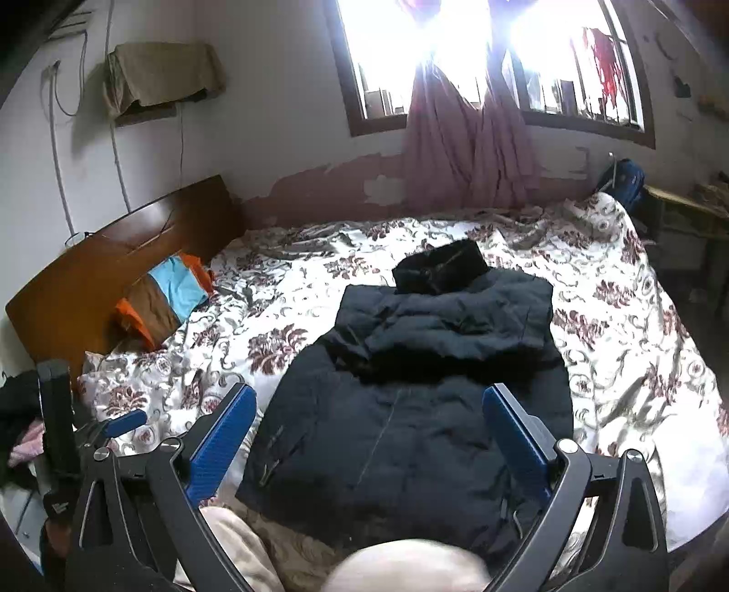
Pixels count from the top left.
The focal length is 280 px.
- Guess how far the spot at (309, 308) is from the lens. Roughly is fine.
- The spot at (309, 308) sits about 71 cm away.
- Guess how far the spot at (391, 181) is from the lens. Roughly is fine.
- The spot at (391, 181) sits about 132 cm away.
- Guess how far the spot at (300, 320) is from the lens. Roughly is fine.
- The spot at (300, 320) sits about 67 cm away.
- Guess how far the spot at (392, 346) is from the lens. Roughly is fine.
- The spot at (392, 346) sits about 51 cm away.
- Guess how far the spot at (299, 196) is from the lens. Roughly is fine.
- The spot at (299, 196) sits about 149 cm away.
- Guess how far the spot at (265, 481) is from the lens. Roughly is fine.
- The spot at (265, 481) sits about 35 cm away.
